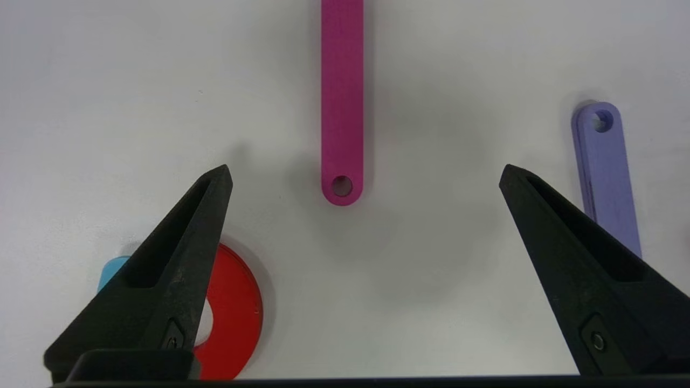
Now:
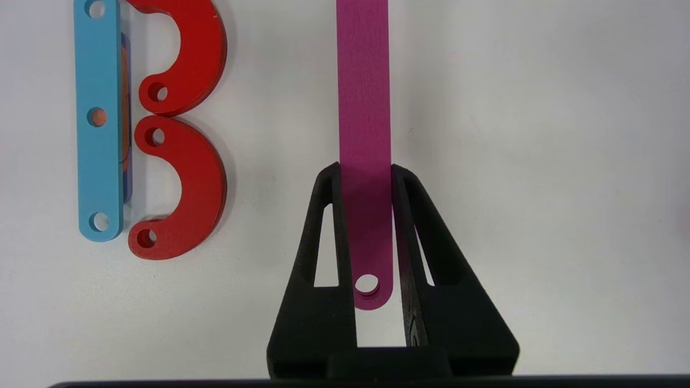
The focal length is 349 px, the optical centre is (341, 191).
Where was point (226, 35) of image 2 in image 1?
[265, 316]
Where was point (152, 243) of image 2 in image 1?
out of view
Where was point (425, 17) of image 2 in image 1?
[480, 345]
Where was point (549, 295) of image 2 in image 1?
out of view
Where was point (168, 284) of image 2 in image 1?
out of view
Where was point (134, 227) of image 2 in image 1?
out of view
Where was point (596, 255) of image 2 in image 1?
out of view
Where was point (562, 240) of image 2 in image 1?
out of view
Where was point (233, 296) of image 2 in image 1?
out of view
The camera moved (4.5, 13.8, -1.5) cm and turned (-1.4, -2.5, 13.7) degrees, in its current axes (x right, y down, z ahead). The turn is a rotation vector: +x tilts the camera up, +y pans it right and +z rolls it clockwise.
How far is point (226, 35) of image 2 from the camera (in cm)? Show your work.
In image 1: (265, 316)
Lens distortion: small
Corrected for the turn = (265, 316) rotated by (1.4, 2.5, -13.7) degrees = (311, 318)
Parallax in y = 318 - 35 = 283 px
Pixels from centre = 318 - 191 = 127 px
Depth = (focal length · move down - pixels from centre · move ahead) / parallax = (349 · 13.8 - 127 · (-1.5)) / 283 = (4816.2 - (-190.5)) / 283 = 5006.7 / 283 = 17.7 cm
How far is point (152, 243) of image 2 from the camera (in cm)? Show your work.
In image 1: out of view, so can't triangulate
Depth ≈ 17.9 cm
